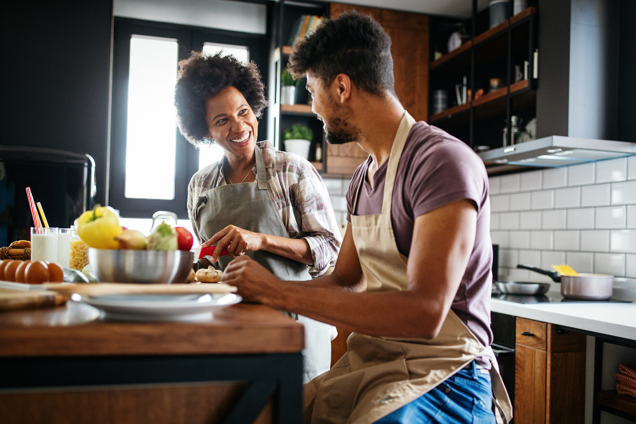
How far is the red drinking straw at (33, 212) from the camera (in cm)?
145.3
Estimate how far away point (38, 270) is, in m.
1.032
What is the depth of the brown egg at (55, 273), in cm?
106.1
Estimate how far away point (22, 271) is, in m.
1.042
